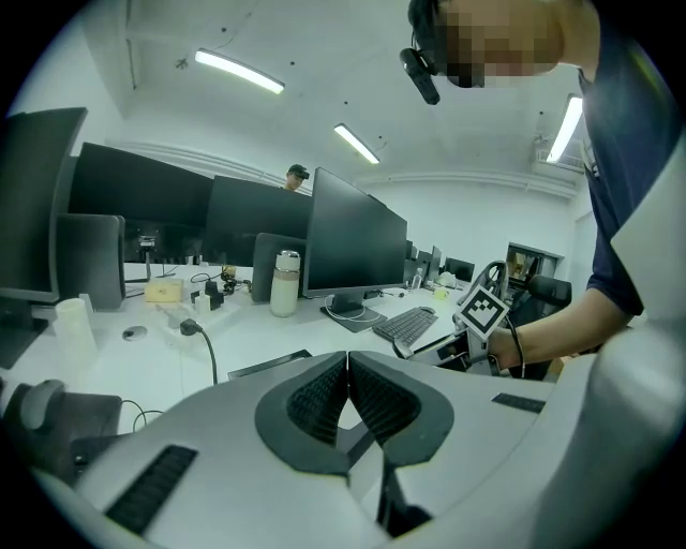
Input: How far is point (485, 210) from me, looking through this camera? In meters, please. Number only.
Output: 2.427
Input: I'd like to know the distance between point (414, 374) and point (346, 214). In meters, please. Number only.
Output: 0.429
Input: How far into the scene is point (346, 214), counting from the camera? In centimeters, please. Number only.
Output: 43.9
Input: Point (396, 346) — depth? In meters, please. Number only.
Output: 0.288
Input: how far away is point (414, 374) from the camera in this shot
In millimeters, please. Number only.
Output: 66
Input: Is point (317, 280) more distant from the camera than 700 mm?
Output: No
